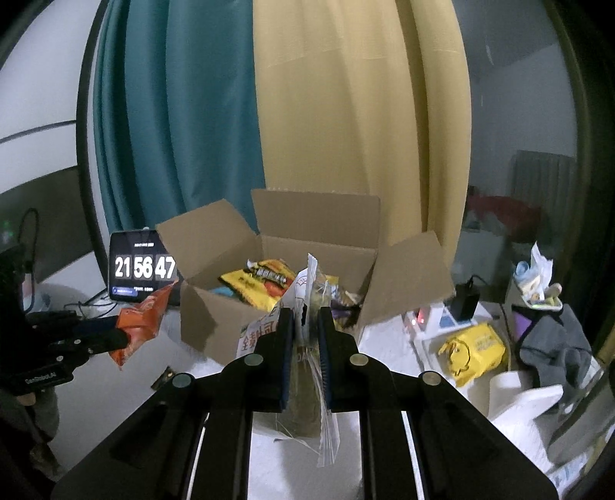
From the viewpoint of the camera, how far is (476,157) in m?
0.466

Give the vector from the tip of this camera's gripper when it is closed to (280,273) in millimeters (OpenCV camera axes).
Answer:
(-46, 4, 297)

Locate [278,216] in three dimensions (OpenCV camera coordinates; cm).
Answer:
(-5.5, -7.2, 48.4)

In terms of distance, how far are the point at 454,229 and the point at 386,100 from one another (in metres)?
0.239

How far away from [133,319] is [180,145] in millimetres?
370

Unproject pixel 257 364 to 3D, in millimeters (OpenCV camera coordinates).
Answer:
(-16, 38, 73)

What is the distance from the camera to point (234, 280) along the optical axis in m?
0.375

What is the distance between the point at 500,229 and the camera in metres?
0.502

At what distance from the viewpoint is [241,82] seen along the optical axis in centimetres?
38.8

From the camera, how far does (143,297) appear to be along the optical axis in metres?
0.452

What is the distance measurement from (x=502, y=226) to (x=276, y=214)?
0.622m

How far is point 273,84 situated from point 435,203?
352 mm

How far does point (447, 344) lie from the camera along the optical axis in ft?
0.935

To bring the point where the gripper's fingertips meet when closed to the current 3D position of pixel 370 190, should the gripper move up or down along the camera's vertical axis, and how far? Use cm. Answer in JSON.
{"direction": "up", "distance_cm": 14.0}

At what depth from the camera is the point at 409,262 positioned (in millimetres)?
320

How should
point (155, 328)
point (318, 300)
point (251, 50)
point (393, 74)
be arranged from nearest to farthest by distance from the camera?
point (318, 300) < point (155, 328) < point (393, 74) < point (251, 50)

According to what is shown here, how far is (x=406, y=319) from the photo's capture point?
1.363 feet

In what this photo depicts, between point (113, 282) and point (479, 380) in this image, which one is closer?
point (479, 380)

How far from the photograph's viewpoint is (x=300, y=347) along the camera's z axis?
0.110m

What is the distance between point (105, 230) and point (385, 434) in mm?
757

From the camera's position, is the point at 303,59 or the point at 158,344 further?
the point at 158,344

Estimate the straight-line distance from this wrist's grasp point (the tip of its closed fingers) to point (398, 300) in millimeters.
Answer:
164

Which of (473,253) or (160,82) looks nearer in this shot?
(160,82)

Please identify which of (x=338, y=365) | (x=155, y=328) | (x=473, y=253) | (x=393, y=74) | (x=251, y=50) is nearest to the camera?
(x=338, y=365)

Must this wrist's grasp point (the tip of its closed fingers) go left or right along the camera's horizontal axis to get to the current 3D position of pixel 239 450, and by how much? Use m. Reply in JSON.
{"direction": "left", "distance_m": 0.017}

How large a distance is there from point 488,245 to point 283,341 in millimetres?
695

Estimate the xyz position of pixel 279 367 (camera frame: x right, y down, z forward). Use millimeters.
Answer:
(-9, 40, 74)
